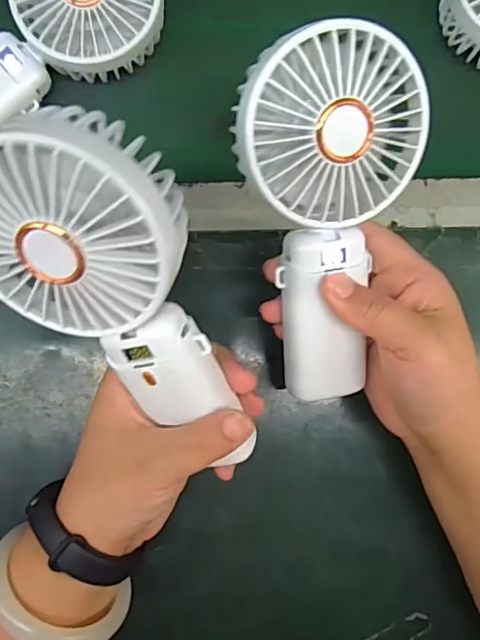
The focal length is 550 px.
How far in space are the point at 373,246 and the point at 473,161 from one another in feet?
0.580

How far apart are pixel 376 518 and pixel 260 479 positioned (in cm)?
7.9

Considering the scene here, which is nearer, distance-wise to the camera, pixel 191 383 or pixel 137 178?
pixel 137 178

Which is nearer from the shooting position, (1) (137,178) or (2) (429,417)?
(1) (137,178)

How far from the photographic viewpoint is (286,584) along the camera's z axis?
345mm

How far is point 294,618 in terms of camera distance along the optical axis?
13.53 inches

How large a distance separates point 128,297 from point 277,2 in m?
0.288

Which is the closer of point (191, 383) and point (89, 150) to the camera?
point (89, 150)

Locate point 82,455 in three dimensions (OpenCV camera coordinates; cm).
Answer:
(-7.9, 6.8, 27.5)

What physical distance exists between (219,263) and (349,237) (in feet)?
0.309

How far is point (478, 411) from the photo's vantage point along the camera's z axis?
0.277 m

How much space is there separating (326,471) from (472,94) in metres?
0.279

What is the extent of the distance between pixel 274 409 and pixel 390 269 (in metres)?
0.116

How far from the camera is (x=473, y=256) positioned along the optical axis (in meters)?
0.360

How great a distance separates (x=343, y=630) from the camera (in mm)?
349

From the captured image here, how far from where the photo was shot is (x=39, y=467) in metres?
0.329

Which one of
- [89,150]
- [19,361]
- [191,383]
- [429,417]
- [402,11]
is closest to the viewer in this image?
[89,150]

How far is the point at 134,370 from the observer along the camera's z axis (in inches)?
9.84

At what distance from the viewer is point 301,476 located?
0.350m

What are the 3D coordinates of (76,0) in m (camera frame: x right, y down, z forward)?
(-0.096, -0.187, 0.315)

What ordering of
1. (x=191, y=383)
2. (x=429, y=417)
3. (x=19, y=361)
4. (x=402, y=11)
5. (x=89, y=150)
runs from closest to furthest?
1. (x=89, y=150)
2. (x=191, y=383)
3. (x=429, y=417)
4. (x=19, y=361)
5. (x=402, y=11)

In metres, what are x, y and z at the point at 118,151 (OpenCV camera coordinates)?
(-0.042, -0.059, 0.189)

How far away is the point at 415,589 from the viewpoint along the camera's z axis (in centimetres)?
35.4
